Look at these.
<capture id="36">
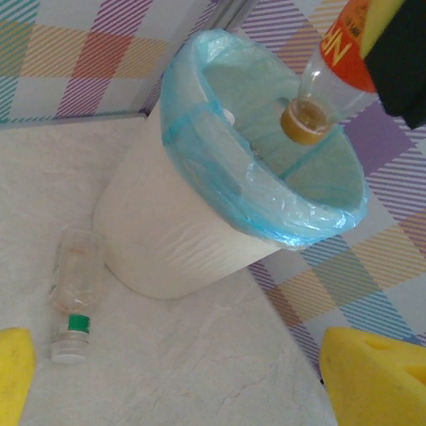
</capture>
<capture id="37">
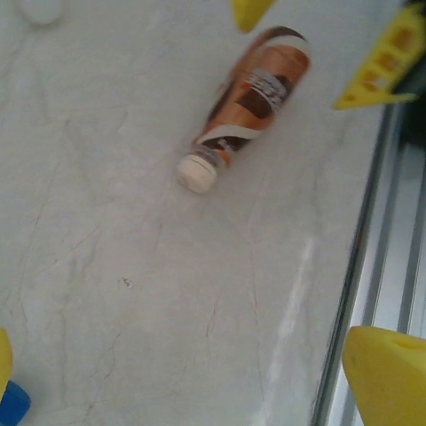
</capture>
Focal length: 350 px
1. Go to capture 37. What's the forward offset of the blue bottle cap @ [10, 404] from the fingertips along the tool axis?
~6.7 cm
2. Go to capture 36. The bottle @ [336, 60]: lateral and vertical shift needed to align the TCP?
10.3 cm right, then 6.4 cm up
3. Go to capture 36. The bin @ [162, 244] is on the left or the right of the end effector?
left
